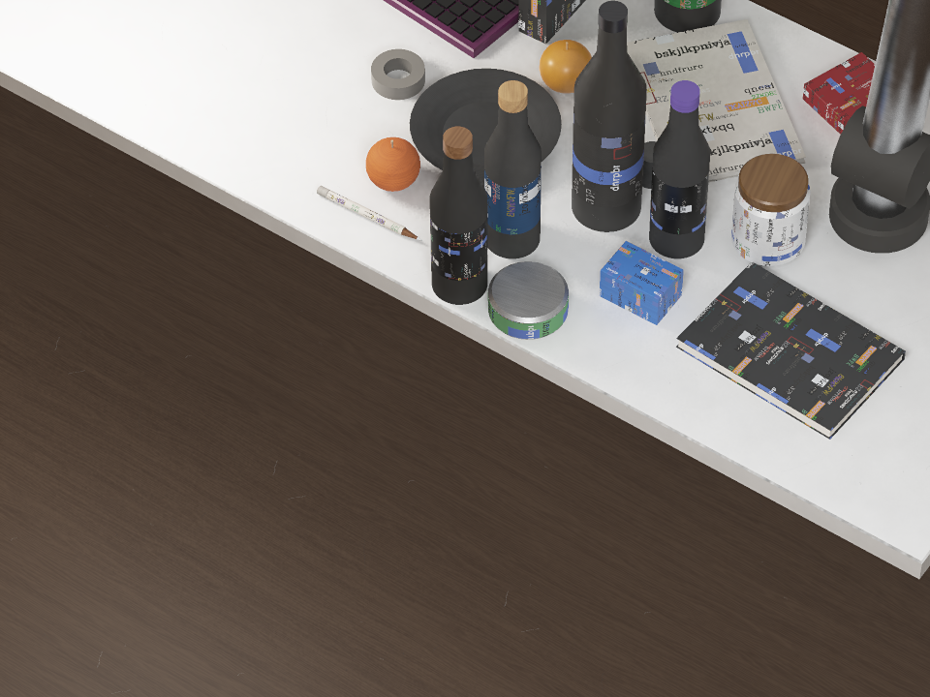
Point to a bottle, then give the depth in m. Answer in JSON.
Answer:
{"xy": [512, 177], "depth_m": 3.727}

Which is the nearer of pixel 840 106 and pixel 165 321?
pixel 840 106

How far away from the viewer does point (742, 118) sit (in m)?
3.94

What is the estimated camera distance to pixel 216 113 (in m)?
3.96

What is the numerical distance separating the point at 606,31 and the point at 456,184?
219 mm

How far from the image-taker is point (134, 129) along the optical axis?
12.964ft

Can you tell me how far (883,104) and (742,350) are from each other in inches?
11.62

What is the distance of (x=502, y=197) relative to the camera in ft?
12.32

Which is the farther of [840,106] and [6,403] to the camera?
[6,403]

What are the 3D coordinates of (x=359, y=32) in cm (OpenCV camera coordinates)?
(-11.9, -35.8, 404.2)

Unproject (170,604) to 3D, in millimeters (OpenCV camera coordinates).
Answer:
(-354, 308, 4289)

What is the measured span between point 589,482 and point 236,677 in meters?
0.51

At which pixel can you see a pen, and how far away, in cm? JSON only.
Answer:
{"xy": [365, 212], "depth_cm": 385.9}

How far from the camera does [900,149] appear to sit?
3.74 metres

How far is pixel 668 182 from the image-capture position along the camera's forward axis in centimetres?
373.6

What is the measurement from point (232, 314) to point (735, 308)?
39.27 inches

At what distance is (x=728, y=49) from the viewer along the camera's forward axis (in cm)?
400.7

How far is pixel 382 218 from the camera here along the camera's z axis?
3.85 metres

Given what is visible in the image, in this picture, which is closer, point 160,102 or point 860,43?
point 160,102
